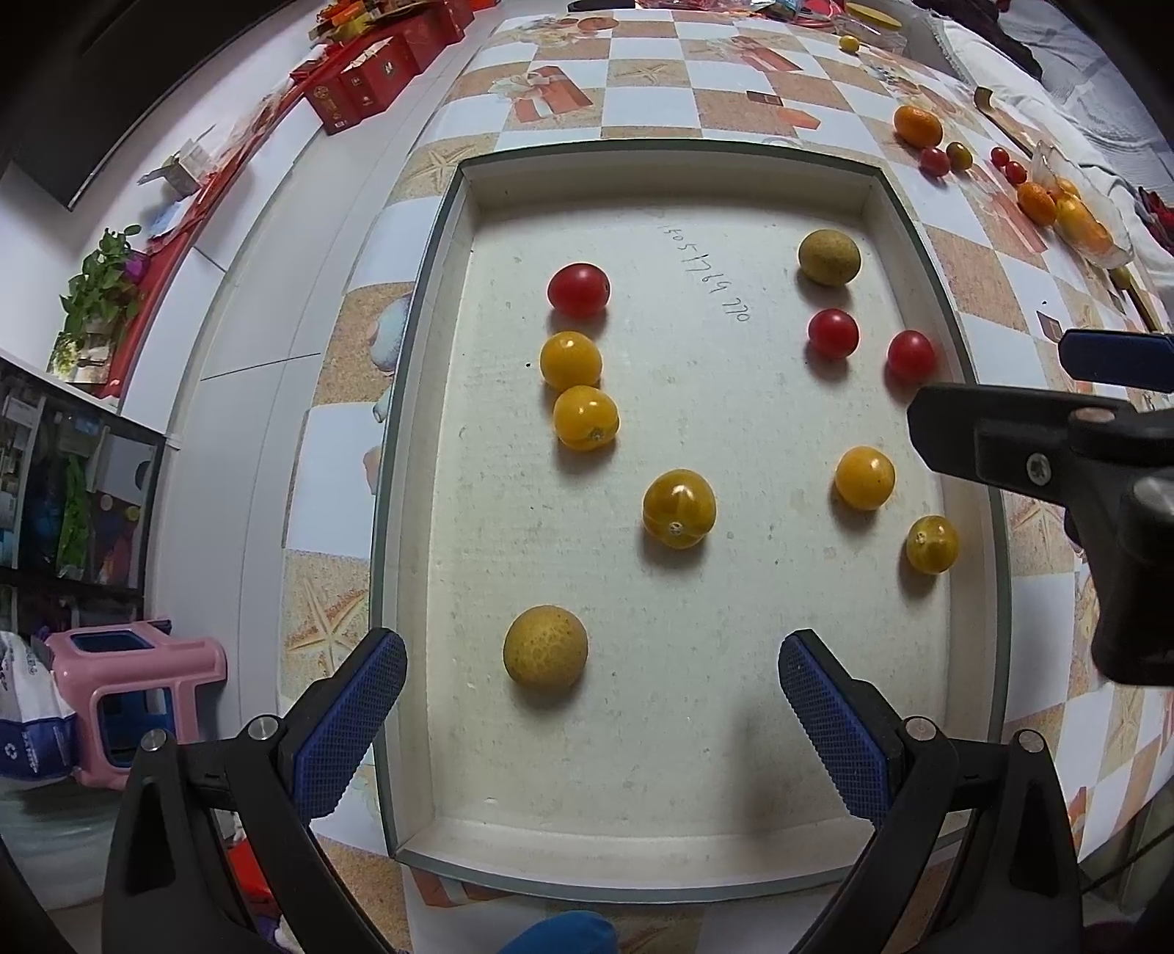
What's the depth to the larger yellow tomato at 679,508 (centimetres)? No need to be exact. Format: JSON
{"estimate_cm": 13}
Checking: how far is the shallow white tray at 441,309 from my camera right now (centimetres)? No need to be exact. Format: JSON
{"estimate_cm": 17}
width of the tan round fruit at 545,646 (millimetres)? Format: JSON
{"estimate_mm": 25}
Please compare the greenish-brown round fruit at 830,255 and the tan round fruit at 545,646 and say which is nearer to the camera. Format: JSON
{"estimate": "tan round fruit"}
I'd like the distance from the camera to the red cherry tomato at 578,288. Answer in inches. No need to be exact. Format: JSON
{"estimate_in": 6}
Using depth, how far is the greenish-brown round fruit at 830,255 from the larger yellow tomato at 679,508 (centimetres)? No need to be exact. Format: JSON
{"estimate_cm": 12}
